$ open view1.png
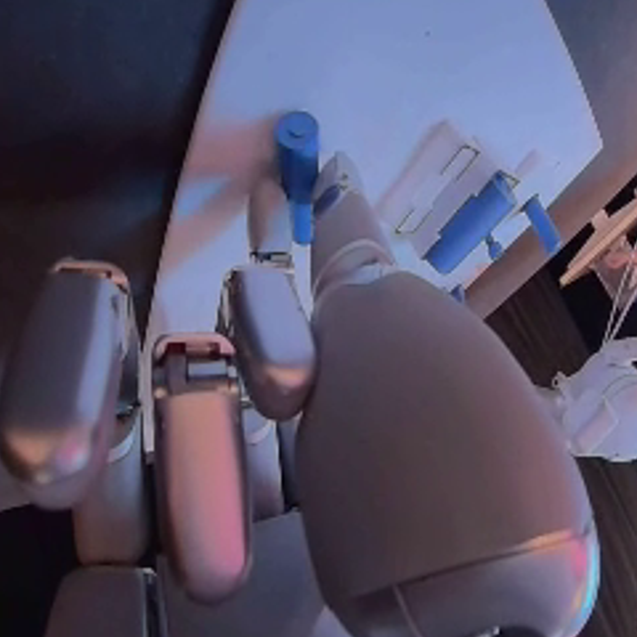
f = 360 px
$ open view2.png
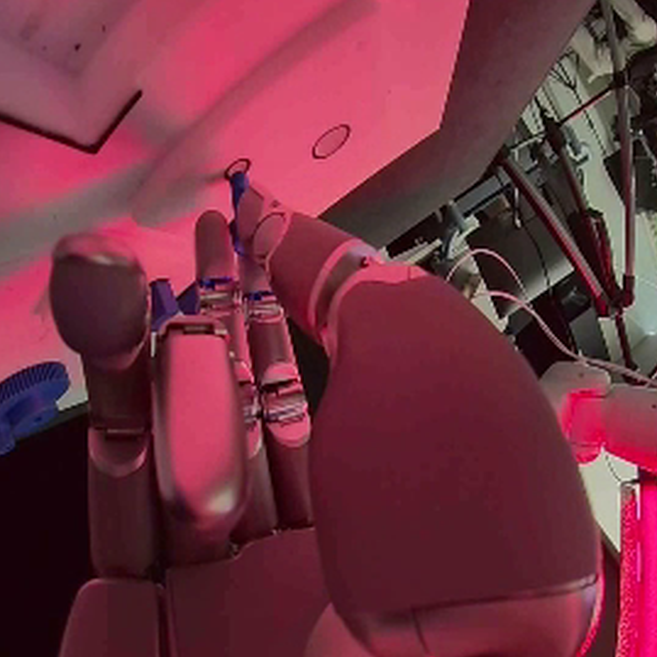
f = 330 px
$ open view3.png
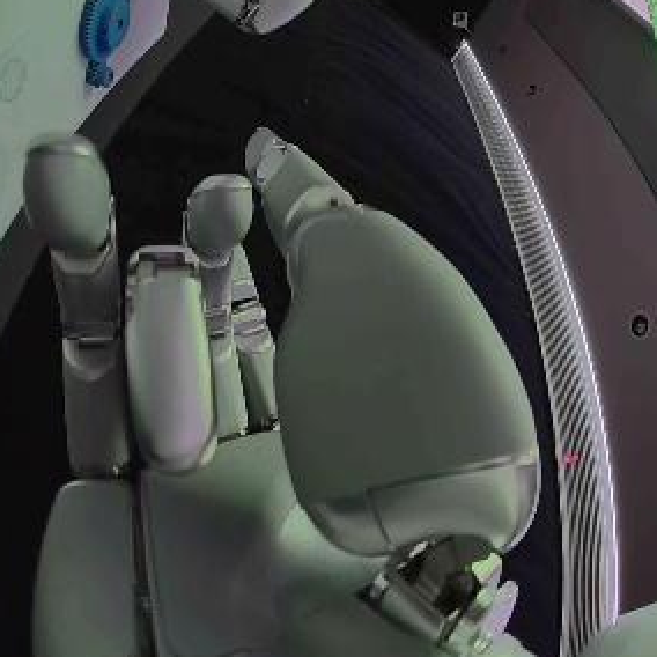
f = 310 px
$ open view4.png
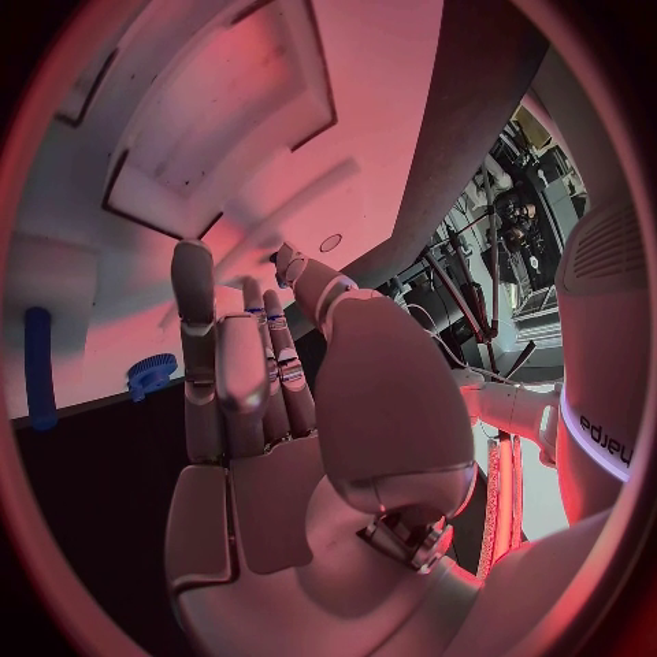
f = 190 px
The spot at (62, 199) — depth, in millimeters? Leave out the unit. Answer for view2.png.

87

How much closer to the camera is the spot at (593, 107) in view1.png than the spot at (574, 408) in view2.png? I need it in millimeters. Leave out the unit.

188

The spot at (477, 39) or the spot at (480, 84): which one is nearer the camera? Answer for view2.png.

spot at (477, 39)

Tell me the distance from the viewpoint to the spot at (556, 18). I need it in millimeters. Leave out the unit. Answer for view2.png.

161

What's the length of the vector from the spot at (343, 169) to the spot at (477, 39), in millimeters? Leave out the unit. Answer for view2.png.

107

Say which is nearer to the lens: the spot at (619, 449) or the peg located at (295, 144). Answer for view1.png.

peg located at (295, 144)

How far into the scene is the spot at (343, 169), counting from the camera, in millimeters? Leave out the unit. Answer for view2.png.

206

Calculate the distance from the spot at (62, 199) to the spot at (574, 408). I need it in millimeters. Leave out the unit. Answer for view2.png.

569

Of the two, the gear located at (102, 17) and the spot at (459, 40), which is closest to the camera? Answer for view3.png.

gear located at (102, 17)

